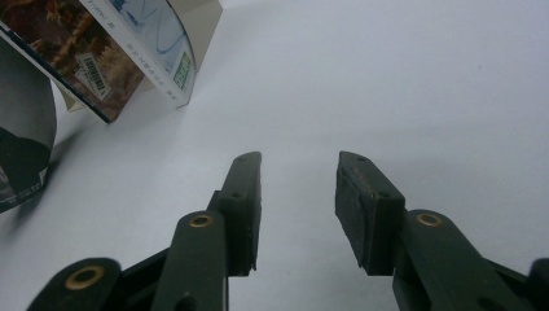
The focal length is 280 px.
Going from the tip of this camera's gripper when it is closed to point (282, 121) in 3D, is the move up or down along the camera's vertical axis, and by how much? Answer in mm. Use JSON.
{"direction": "up", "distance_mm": 32}

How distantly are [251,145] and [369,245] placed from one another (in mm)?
141

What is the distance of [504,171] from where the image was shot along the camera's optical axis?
0.131 meters

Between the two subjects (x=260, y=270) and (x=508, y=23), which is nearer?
(x=260, y=270)

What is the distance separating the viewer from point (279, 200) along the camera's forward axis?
0.561ft

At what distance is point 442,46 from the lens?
18.9 centimetres

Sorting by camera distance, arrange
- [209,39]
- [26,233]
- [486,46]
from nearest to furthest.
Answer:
1. [486,46]
2. [26,233]
3. [209,39]

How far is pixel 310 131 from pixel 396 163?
0.200 ft

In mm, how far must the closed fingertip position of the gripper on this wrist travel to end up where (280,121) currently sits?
102

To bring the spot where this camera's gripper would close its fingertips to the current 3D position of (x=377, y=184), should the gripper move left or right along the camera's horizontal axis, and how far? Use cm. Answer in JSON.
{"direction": "right", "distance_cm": 1.9}

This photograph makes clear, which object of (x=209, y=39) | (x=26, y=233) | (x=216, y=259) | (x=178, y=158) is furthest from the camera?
(x=209, y=39)

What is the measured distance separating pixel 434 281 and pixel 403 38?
7.99 inches

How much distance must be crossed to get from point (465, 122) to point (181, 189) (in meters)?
0.187

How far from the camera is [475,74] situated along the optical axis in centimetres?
16.6

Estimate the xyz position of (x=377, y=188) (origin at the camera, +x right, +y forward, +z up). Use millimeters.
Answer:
(28, 75, -9)

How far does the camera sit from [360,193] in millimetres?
81

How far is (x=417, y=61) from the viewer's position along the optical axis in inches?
7.48

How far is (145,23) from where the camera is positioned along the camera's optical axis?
0.770ft

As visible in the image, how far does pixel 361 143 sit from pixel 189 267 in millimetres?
138

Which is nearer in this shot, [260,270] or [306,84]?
[260,270]

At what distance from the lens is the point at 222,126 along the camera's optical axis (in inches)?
9.16

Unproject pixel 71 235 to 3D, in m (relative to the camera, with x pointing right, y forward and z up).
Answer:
(-0.166, 0.230, -0.065)

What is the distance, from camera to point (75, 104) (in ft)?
1.306

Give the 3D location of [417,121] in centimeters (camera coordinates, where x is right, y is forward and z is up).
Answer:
(8.4, 16.4, 2.0)

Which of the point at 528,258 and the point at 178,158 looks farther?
the point at 178,158

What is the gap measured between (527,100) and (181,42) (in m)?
0.277

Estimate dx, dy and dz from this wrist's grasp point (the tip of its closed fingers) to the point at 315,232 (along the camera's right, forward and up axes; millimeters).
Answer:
(13, 38, -34)
